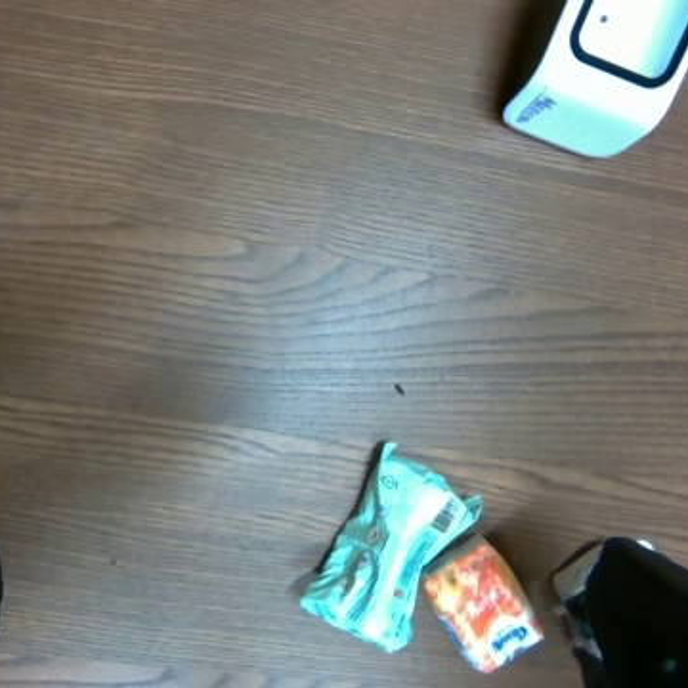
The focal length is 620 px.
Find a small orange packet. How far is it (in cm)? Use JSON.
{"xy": [473, 591], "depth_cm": 40.2}
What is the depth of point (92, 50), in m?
0.399
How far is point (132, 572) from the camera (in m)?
0.401
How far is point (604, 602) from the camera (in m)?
0.092
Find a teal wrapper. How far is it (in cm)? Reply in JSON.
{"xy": [413, 515], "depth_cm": 39.6}
